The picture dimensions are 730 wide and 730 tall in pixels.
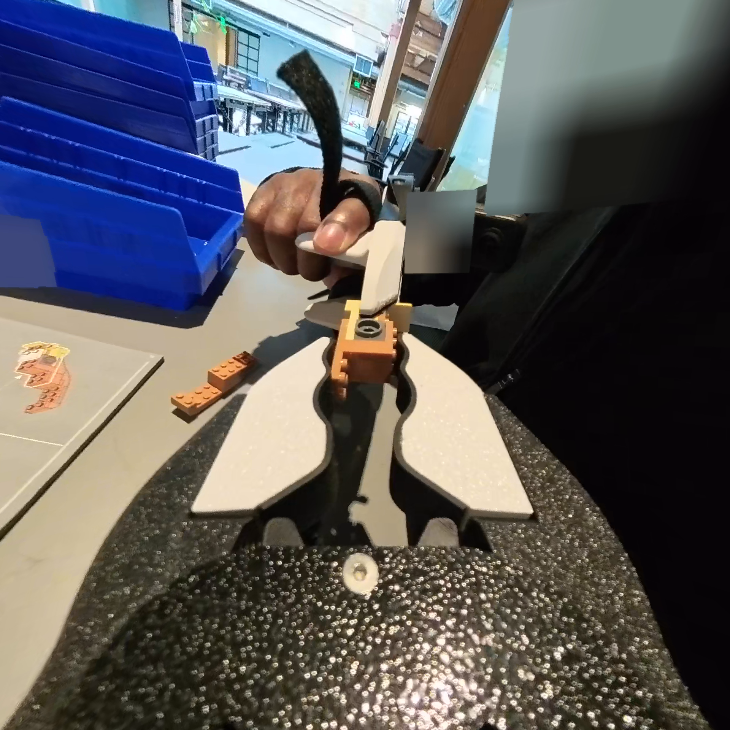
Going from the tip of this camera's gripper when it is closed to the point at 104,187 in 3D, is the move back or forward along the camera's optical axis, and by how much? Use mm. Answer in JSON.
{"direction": "forward", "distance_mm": 252}

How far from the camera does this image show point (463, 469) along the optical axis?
7.0 centimetres

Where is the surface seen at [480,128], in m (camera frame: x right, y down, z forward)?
(1.388, -2.847, 3.684)

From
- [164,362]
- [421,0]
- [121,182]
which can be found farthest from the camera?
[421,0]

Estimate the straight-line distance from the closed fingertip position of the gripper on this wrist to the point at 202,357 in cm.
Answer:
19.5

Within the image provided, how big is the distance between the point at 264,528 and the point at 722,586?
8.62 inches

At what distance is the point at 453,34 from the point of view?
48.31 inches

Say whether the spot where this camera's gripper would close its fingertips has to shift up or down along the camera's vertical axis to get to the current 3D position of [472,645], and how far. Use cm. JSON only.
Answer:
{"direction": "down", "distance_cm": 4.9}

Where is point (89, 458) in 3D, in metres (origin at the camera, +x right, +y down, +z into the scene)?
(-0.165, 0.056, 0.184)

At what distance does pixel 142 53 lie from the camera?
18.29 inches

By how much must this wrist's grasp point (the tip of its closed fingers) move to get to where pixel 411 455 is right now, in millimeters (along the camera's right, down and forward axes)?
(12, 33, -69)

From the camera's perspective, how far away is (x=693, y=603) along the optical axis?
0.152 metres

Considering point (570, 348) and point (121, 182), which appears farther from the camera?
point (121, 182)

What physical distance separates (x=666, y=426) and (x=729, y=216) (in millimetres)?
117

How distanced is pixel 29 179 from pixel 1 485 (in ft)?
0.704

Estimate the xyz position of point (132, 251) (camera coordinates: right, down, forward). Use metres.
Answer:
(-0.201, -0.098, 0.265)

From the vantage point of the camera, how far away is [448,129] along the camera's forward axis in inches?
55.25

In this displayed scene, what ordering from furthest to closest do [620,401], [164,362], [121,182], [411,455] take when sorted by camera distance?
1. [121,182]
2. [164,362]
3. [620,401]
4. [411,455]

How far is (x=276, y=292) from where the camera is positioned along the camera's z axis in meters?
0.400

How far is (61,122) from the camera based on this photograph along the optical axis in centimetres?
35.5

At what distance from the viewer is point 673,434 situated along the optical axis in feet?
0.549

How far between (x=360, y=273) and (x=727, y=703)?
0.959 feet

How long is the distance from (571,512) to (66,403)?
275 millimetres

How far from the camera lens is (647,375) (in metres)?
0.183

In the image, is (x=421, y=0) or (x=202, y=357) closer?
(x=202, y=357)

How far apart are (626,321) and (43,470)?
356 millimetres

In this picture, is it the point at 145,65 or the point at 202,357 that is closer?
the point at 202,357
